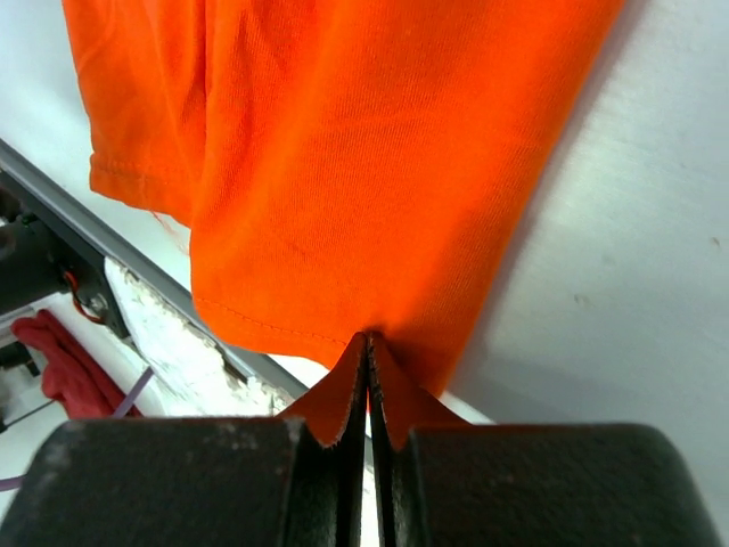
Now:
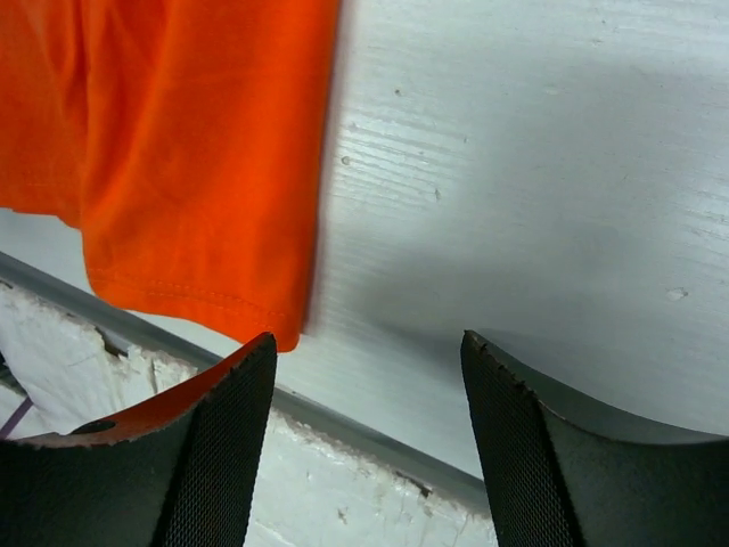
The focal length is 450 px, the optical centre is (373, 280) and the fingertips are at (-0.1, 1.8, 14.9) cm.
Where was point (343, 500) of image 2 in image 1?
out of view
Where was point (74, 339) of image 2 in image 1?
[195, 350]
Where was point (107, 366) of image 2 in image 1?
[226, 387]
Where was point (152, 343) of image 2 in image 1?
[272, 378]
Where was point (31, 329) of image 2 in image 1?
[155, 327]
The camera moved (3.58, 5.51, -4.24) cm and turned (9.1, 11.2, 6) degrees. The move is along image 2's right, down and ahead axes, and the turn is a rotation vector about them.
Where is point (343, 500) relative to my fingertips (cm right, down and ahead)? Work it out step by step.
Same point in image 1: out of view, so can't triangulate
Depth by eye ≈ 20.3 cm
Right of the camera = (x - centre x) · depth / focal length = (343 - 373) · 20.3 / 450 = -1.4 cm
Down from the camera = (y - centre y) · depth / focal length = (500 - 280) · 20.3 / 450 = 9.9 cm
Offset = (right, down, depth) - fingertips = (-1.4, 9.9, 20.3) - (-0.1, 1.8, 14.9) = (-1.3, 8.1, 5.4) cm
Between the fingers? no
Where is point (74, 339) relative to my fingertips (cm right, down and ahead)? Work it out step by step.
Same point in image 1: (195, 350)
Lens distortion: small
With the camera's turn undone = (195, 350) rotated by (-9.1, -11.2, -6) degrees = (86, 464)
Disparity in y = 464 - 339 = 125 px
Pixels from centre = 464 - 280 = 184 px
Depth = (focal length · move down - pixels from centre · move ahead) / disparity = (450 · 5.51 - 184 · (-4.24)) / 125 = (2479.5 - (-780.16)) / 125 = 3259.66 / 125 = 26.1 cm
Right of the camera ≈ -17.6 cm
Down from the camera ≈ 3.4 cm
Offset = (right, down, depth) - fingertips = (-17.6, 3.4, 26.1) - (-0.1, 1.8, 14.9) = (-17.5, 1.6, 11.2) cm
Between the fingers? no
